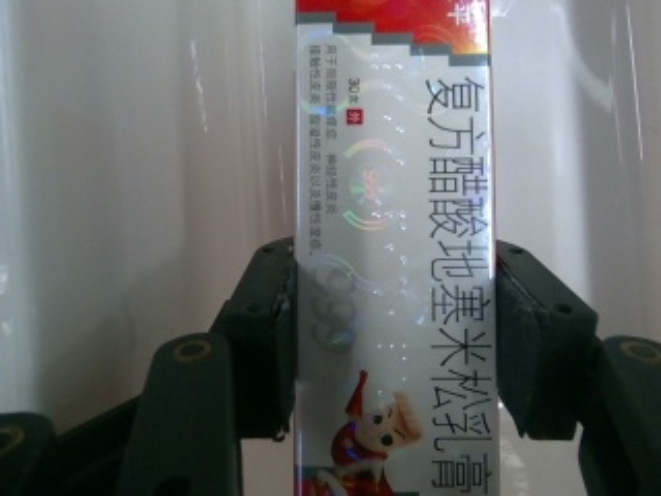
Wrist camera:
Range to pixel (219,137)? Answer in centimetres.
19.0 cm.
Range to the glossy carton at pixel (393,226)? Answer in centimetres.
8.8 cm.
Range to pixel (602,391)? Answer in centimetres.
6.2 cm.
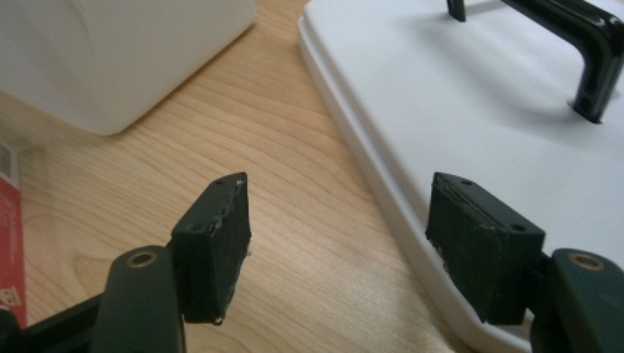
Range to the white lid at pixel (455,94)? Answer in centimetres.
15.2 cm.
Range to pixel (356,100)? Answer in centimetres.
16.1 cm.
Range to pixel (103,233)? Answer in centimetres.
15.5 cm.
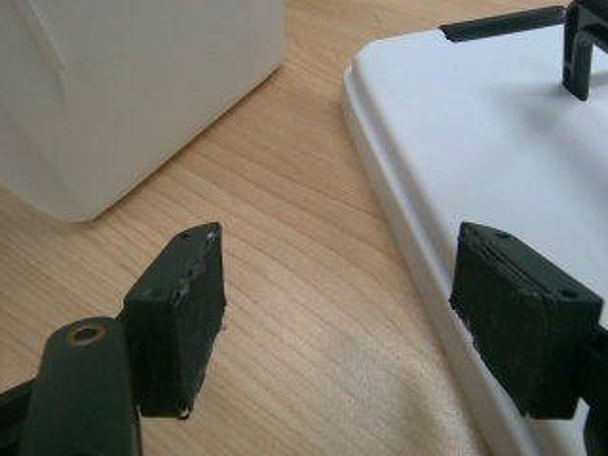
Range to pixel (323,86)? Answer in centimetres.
23.6 cm.
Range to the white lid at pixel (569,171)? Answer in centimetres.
14.8 cm.
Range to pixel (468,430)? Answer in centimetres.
12.5 cm.
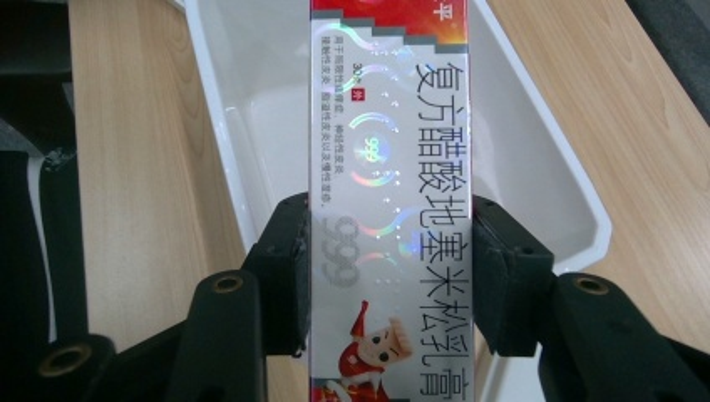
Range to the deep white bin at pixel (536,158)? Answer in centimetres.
21.4 cm.
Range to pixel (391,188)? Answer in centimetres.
8.9 cm.
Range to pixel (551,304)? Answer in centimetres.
6.9 cm.
